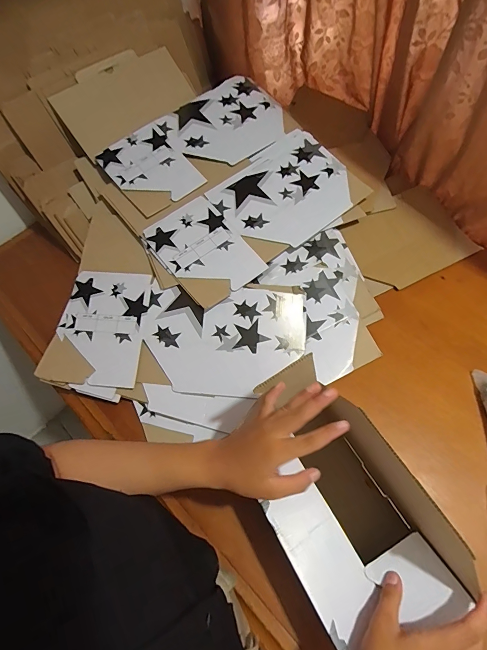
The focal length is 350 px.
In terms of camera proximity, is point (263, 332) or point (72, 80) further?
point (72, 80)

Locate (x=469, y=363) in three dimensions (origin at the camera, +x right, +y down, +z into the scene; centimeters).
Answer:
(38.8, 6.5, 59.3)

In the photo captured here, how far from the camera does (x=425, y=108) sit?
25.21 inches

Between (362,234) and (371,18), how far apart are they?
40.9cm

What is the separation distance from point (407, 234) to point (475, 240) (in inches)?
6.22

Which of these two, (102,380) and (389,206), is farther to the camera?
(389,206)

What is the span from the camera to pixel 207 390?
574 millimetres

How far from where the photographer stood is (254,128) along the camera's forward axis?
75.4cm

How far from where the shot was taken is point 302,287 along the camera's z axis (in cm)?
62.3

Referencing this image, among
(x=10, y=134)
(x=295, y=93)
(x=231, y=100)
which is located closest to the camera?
(x=10, y=134)

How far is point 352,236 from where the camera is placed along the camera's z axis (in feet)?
2.258

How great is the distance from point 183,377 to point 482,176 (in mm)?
634

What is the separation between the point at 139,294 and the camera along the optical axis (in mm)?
617

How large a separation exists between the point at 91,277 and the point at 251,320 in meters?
0.305

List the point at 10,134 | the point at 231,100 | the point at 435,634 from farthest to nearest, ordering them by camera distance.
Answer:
the point at 231,100 → the point at 10,134 → the point at 435,634

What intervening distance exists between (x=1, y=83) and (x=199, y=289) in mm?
588

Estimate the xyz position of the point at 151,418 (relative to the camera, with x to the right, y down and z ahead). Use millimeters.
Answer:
(-153, 157, 577)

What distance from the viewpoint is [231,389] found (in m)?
0.574

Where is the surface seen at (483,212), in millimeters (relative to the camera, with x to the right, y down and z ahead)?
(464, -218, 668)

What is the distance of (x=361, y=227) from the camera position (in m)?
0.700

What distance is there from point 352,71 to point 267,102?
0.202m

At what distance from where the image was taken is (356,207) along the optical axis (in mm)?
692

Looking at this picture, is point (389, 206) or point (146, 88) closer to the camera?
point (389, 206)
